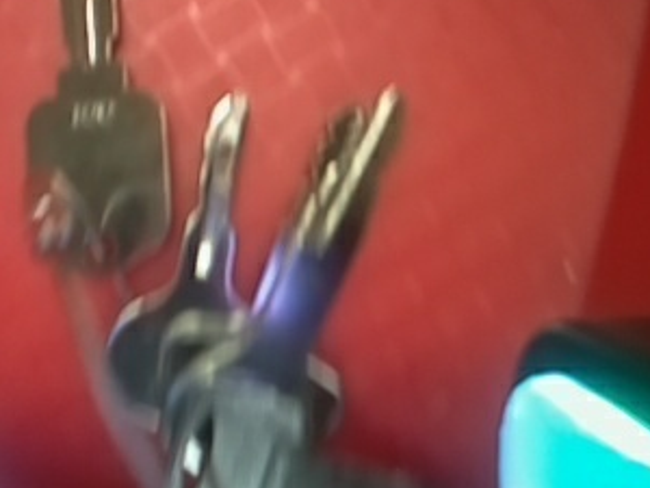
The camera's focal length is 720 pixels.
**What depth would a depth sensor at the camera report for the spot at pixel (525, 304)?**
12.6 cm.

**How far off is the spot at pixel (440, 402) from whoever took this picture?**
12.4 cm.

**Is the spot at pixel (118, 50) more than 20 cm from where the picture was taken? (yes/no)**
No.

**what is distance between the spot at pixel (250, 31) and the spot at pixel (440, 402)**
7.0 cm.

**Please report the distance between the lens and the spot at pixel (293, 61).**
11.7 cm.

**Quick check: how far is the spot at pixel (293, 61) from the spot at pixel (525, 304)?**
5.7 cm.

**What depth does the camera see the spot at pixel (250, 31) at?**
11.6 cm.

